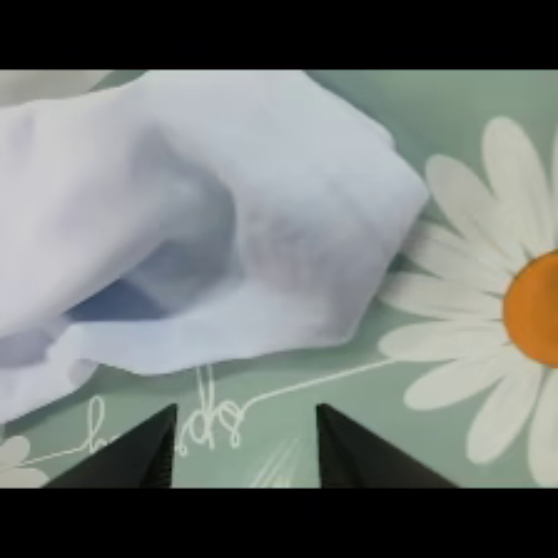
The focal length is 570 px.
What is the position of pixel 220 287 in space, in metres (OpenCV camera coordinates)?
(-0.008, -0.009, 0.222)

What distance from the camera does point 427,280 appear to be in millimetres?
189

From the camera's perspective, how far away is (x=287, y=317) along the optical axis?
21.3 centimetres

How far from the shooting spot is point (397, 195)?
0.181 meters

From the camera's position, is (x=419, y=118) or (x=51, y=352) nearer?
(x=419, y=118)

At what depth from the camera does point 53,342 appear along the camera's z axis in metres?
0.269

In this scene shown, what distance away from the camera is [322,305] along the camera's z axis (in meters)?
0.206

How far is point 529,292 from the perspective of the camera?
0.177 m

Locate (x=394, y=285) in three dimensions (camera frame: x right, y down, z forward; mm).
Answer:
(52, -8, 195)

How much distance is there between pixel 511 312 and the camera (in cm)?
18.2

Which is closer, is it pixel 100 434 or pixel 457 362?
pixel 457 362

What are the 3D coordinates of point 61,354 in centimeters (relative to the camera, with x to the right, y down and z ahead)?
(-8.5, 2.1, 26.7)

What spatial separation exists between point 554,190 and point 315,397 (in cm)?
11.1

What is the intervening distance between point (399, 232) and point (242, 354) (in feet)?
0.254

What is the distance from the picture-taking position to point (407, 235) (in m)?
0.188

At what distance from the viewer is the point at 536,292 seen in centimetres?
17.6

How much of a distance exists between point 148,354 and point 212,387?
0.031 m

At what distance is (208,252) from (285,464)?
0.096 meters

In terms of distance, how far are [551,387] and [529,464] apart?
0.102 ft

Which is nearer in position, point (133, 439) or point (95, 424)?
point (133, 439)

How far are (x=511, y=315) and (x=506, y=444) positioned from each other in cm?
5.0
